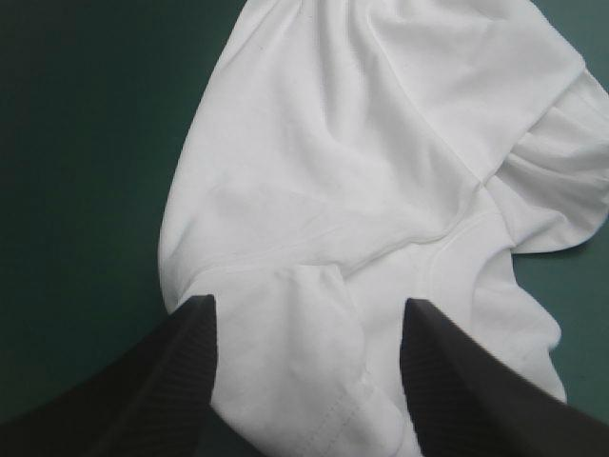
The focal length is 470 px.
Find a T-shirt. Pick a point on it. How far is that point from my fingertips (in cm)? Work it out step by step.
Where the fingertips would meet: pixel (308, 330), depth ≈ 12.2 cm
T-shirt: pixel (382, 147), depth ≈ 29.8 cm
Forward = object depth - fingertip depth = 29.8 - 12.2 = 17.6 cm
Right of the fingertips ≈ 4.8 cm
Down from the fingertips ≈ -7.0 cm
Distance = √(forward² + right² + down²) = √(17.6² + 4.8² + (-7.0)²) = 19.5 cm
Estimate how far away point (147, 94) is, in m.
0.354
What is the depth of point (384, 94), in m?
0.327
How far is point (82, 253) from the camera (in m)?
0.271
